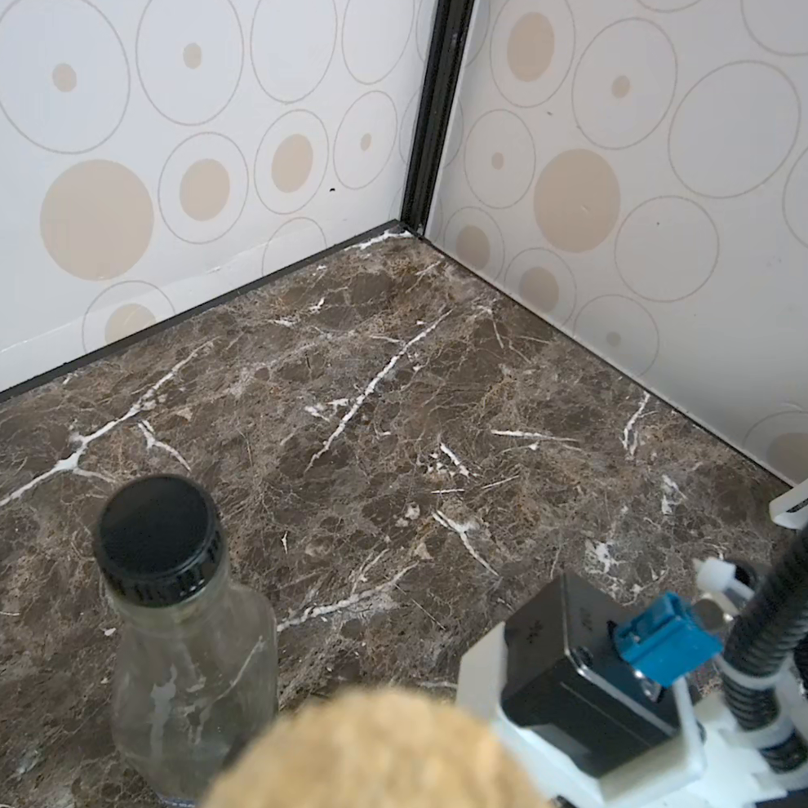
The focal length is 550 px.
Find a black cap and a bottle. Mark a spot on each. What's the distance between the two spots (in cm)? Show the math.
Black cap: pixel (159, 548), depth: about 12.3 cm
Bottle: pixel (197, 644), depth: about 14.9 cm
Difference in the image plane: about 2.9 cm
Depth difference = 14.9 - 12.3 = 2.6 cm
Total distance = sqrt(difference in the image plane^2 + depth difference^2) = sqrt(2.9^2 + 2.6^2) = 3.9 cm
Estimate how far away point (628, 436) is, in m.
0.541
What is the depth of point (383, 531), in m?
0.446
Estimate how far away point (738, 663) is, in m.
0.117
